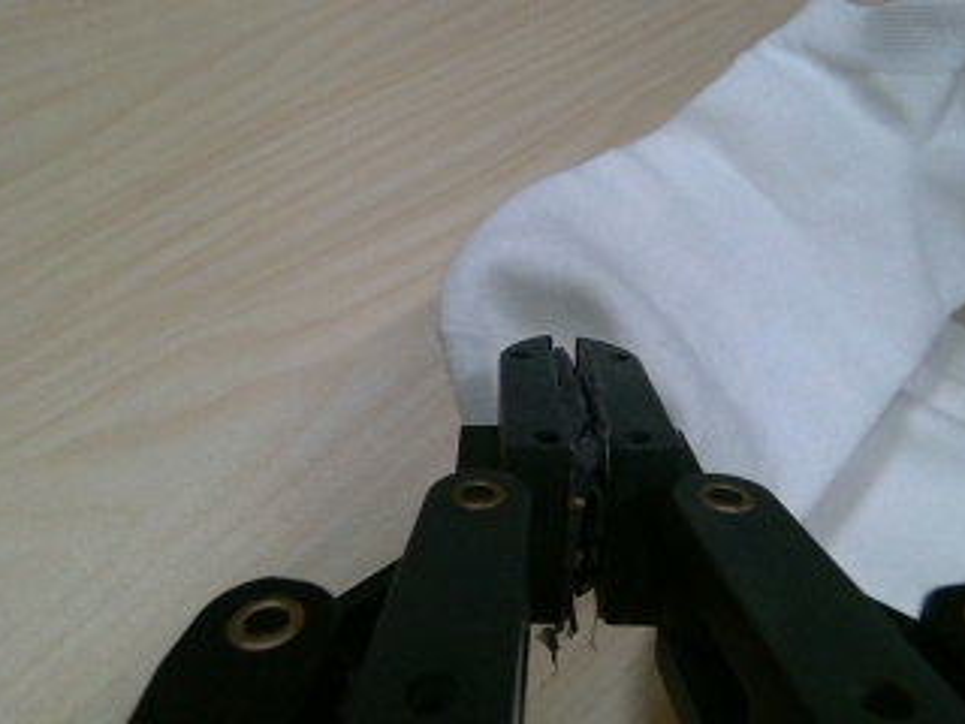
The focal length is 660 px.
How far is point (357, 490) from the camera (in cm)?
15.1
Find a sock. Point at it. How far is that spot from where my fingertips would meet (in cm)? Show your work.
Where the fingertips would meet: pixel (565, 405), depth ≈ 11.4 cm
Sock: pixel (764, 248), depth ≈ 14.1 cm
Ahead = object depth − fingertip depth = 14.1 − 11.4 = 2.7 cm
Right of the fingertips ≈ 4.5 cm
Down from the fingertips ≈ -3.2 cm
Straight-line distance = √(ahead² + right² + down²) = √(2.7² + 4.5² + (-3.2)²) = 6.1 cm
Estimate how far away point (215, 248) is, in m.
0.181
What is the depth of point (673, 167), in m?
0.143
